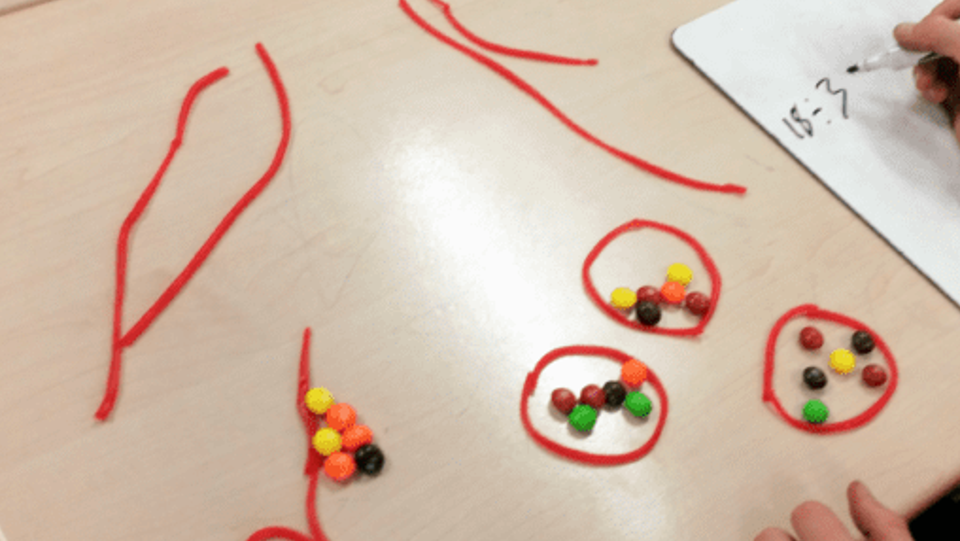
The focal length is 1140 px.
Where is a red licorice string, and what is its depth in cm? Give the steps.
Pixel: (205, 250)
Opposite edges: (95, 417), (265, 50)
Size in pixels = sqrt((265 - 95)^2 + (417 - 50)^2) = 404 px
True size ≈ 18.8 cm
Distance = focal length * true size / size in pixels = 1140 * 18.8 / 404 = 53.0 cm
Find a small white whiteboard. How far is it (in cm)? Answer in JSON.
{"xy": [917, 135], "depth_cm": 66.0}
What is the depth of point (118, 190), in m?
0.57
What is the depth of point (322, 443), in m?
0.51
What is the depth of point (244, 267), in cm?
56.0
